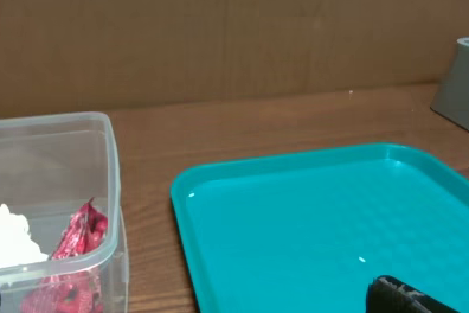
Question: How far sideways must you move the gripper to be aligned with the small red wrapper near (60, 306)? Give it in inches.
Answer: Should be 2.6 in left.

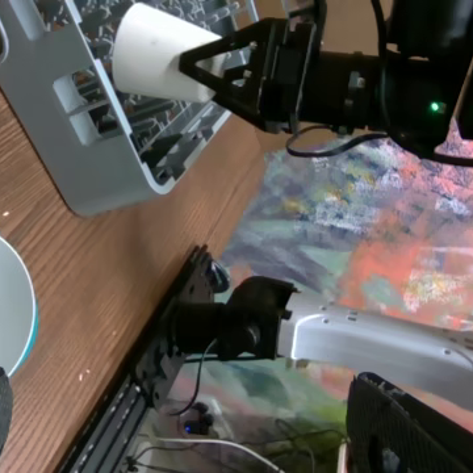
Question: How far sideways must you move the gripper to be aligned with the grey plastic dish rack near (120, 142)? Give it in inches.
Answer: Should be 2.1 in left.

